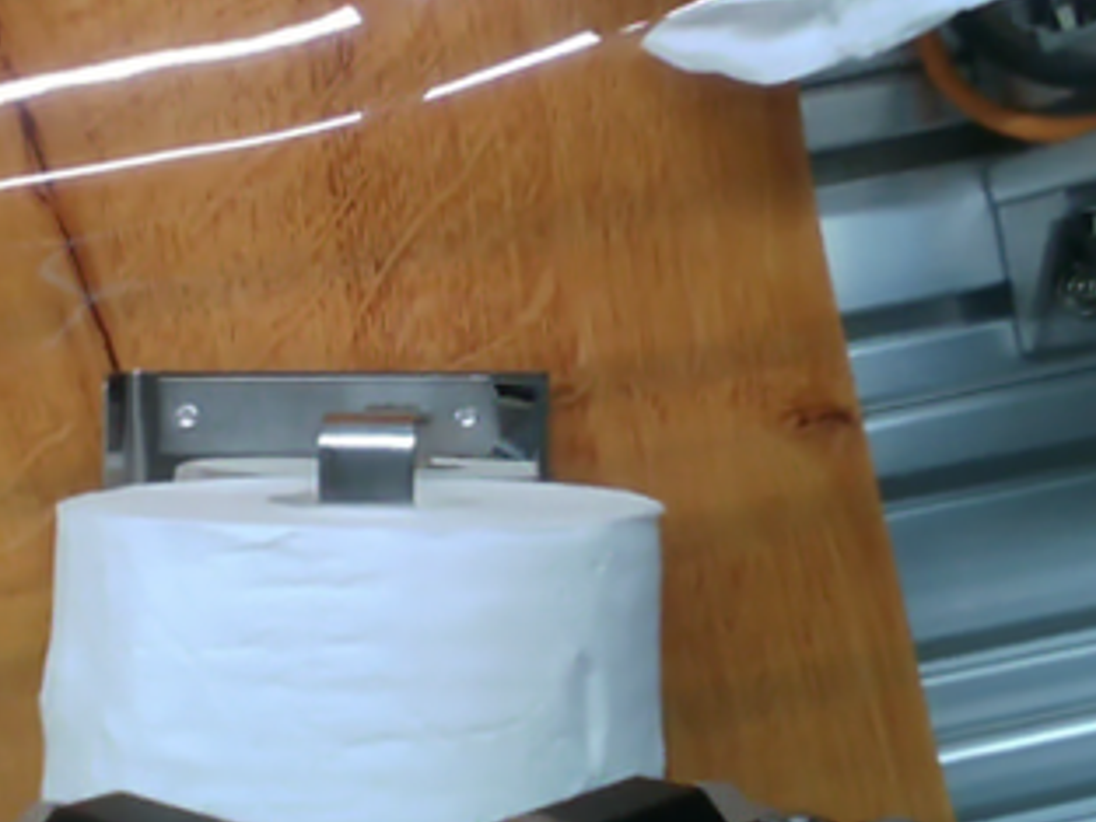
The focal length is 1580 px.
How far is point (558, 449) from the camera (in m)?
0.370
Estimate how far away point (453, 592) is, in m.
0.251
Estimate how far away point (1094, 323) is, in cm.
37.5
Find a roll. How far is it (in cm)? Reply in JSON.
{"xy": [351, 673], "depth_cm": 25.0}
